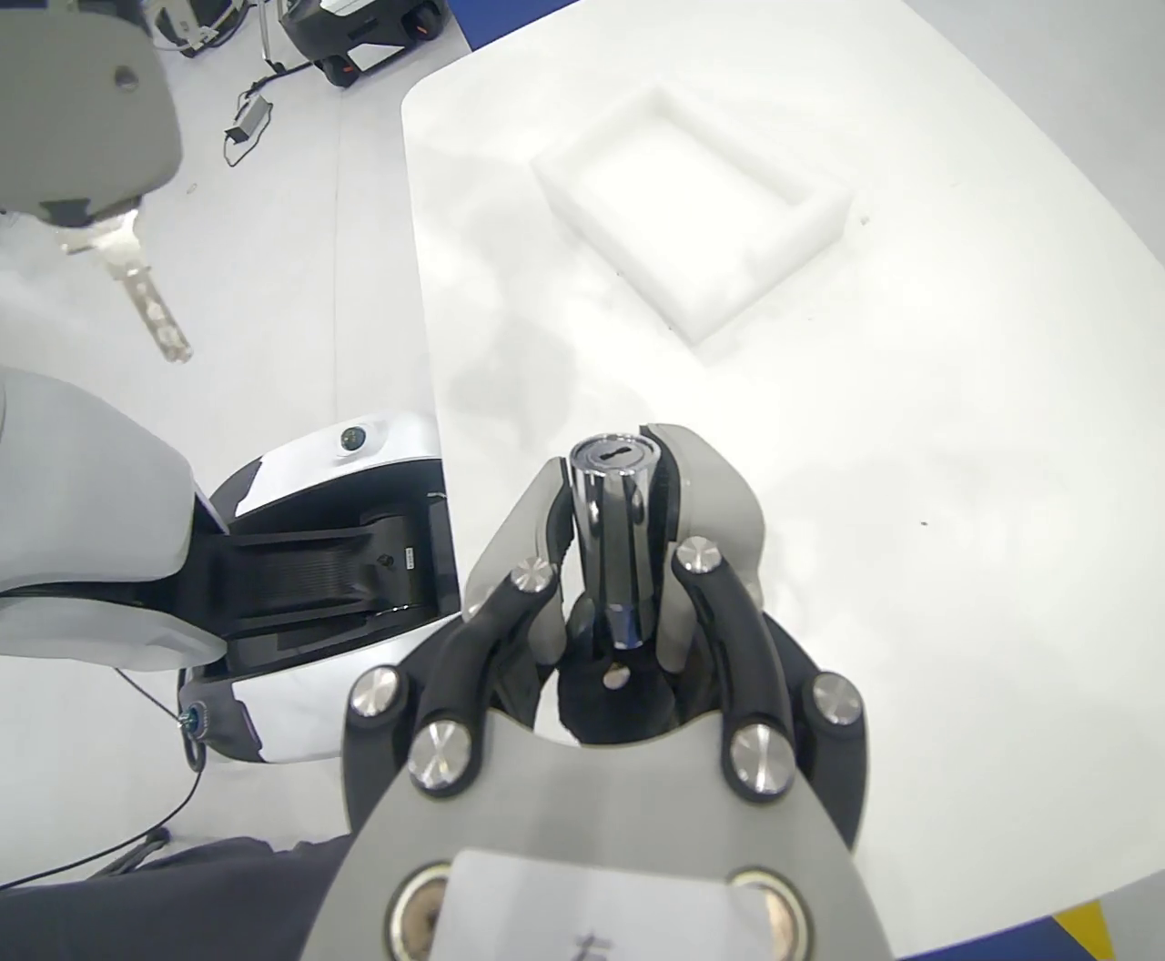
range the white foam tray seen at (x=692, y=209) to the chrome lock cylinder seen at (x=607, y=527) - 378 mm
